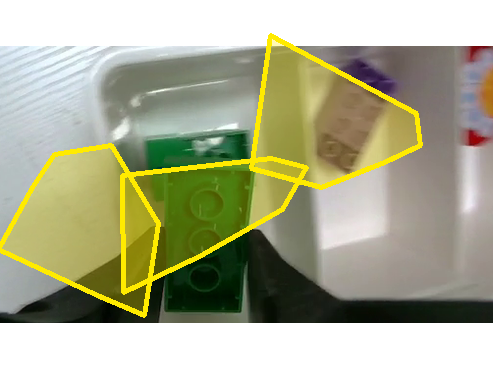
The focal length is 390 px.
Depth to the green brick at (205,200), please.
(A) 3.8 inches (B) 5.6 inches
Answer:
(B)
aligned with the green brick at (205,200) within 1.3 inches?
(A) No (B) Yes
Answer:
(B)
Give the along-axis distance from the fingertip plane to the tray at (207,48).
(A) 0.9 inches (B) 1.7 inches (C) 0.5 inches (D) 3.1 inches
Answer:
(B)
